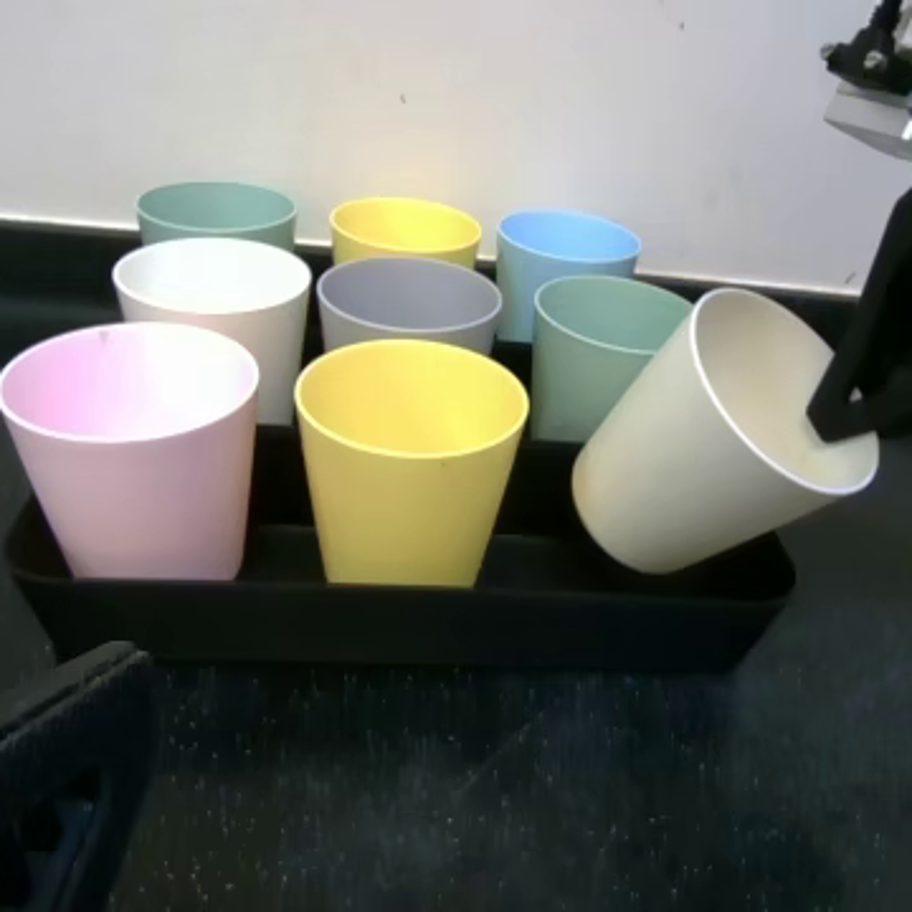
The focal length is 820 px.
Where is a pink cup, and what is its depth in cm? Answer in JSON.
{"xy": [127, 444], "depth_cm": 23.5}
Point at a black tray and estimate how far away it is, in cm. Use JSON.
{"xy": [396, 621], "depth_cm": 27.6}
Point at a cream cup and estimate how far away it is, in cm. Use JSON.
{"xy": [697, 444], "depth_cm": 24.9}
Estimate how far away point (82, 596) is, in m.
0.253
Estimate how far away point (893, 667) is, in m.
0.322
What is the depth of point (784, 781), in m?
0.271
